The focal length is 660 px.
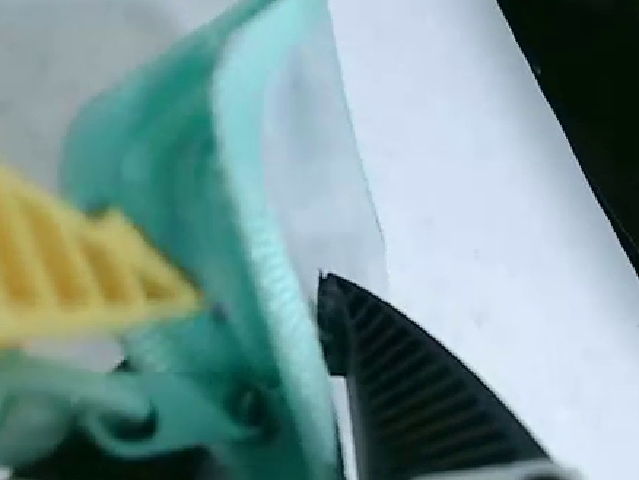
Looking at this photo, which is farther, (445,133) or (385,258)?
(445,133)

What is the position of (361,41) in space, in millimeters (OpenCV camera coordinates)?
(23, -112, 366)

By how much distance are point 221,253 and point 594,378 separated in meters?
0.328

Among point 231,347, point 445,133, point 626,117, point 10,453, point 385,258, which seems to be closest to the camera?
point 10,453

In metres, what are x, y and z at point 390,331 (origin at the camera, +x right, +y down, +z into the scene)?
(0.013, 0.017, 0.119)

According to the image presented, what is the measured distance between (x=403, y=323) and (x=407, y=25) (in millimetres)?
313

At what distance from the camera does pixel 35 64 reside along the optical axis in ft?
0.841

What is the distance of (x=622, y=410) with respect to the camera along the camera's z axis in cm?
37.6

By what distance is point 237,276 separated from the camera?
10.3 cm

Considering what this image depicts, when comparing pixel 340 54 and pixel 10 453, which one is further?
pixel 340 54

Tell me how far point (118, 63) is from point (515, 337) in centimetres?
23.8

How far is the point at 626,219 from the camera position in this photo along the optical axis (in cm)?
56.6

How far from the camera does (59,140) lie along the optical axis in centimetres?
25.0

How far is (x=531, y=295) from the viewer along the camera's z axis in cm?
36.9

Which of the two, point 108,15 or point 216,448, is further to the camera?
point 108,15

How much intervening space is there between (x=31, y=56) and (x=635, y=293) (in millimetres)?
376

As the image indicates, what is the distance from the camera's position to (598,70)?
1.821 ft

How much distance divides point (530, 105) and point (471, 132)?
7.3 cm

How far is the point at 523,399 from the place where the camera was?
335mm

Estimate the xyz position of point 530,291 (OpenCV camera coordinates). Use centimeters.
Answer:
(11.9, 2.9, 36.9)

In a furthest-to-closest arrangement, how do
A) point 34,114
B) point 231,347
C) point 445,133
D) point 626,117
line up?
1. point 626,117
2. point 445,133
3. point 34,114
4. point 231,347

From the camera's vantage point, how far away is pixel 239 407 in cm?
10.1

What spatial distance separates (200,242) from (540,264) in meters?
0.316
